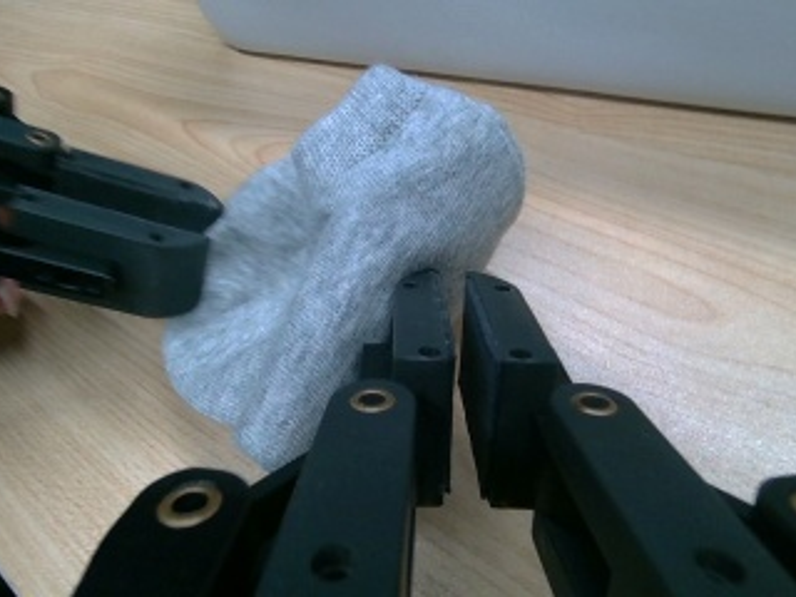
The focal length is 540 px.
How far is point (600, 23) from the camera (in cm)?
14.6
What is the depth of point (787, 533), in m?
0.053
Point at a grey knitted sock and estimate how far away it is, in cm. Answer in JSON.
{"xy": [386, 202], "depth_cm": 8.9}
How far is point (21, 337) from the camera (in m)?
0.169
